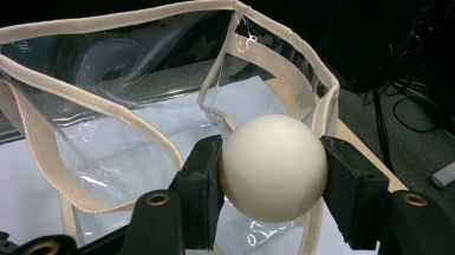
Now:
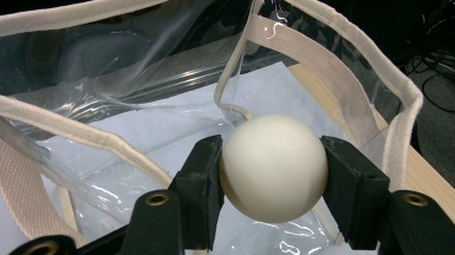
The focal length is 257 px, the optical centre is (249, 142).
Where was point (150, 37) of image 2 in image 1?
[147, 45]
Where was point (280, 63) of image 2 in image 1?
[257, 77]
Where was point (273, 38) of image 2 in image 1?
[246, 51]
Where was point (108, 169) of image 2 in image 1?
[101, 161]
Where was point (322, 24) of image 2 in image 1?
[282, 40]
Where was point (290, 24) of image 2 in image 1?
[259, 40]
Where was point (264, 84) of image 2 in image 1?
[242, 94]
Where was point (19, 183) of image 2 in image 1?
[43, 146]
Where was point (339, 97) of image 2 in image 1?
[296, 96]
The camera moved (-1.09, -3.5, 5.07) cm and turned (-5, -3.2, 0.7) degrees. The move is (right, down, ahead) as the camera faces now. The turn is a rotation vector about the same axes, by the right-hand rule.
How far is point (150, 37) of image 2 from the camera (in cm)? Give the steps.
Same point in image 1: (147, 45)
Lens distortion: small
Corrected for the turn = (147, 45) rotated by (5, 3.2, -0.7) degrees = (159, 22)
Shift in y = 22 - 37 = -15 px
Pixels from centre = 22 - 142 = -120 px
Depth = (focal length · move down - pixels from centre · move ahead) / shift = (257 · (-3.5) - (-120) · 5.07) / (-15) = (-899.5 - (-608.4)) / (-15) = -291.1 / (-15) = 19.4 cm
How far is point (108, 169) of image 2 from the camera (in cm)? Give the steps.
Same point in image 1: (101, 161)
Lens distortion: small
Corrected for the turn = (101, 161) rotated by (5, 3.2, -0.7) degrees = (120, 140)
Shift in y = 140 - 169 = -29 px
Pixels from centre = 140 - 142 = -2 px
Depth = (focal length · move down - pixels from centre · move ahead) / shift = (257 · (-3.5) - (-2) · 5.07) / (-29) = (-899.5 - (-10.14)) / (-29) = -889.36 / (-29) = 30.7 cm
